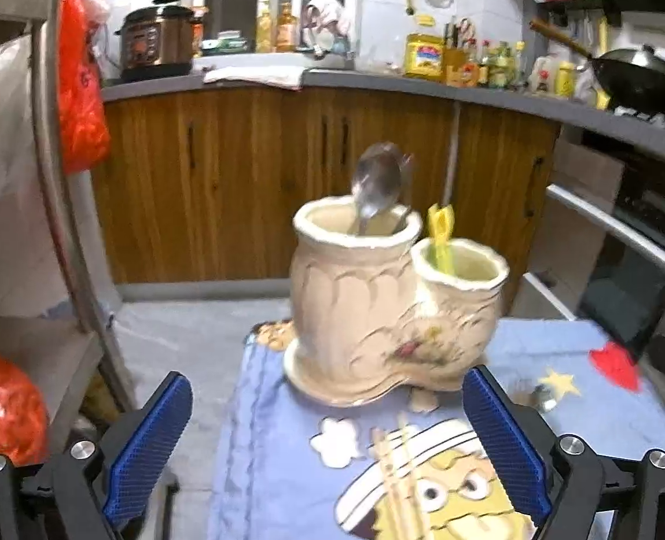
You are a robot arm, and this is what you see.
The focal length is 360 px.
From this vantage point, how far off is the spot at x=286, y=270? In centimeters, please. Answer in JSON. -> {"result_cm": 124.3}
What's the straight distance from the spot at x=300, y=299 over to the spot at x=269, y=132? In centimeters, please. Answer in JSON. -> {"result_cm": 88.5}
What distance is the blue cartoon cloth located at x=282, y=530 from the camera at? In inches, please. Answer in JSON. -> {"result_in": 7.2}
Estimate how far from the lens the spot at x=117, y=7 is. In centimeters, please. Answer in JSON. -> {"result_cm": 86.7}
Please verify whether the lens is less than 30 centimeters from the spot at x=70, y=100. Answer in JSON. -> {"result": false}
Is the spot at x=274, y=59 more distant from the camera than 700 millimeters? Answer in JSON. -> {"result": true}
